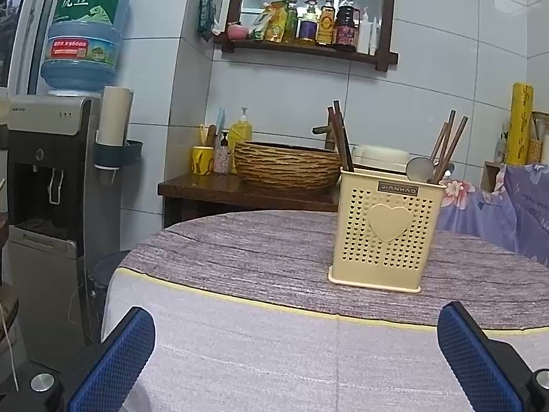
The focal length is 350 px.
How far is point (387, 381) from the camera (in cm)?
27.1
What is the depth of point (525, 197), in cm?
109.9
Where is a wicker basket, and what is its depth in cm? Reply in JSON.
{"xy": [287, 166], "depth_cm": 105.3}
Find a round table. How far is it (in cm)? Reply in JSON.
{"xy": [296, 384], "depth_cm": 25.9}
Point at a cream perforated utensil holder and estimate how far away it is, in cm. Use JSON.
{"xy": [382, 232], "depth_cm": 44.9}
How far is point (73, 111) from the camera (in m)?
0.776
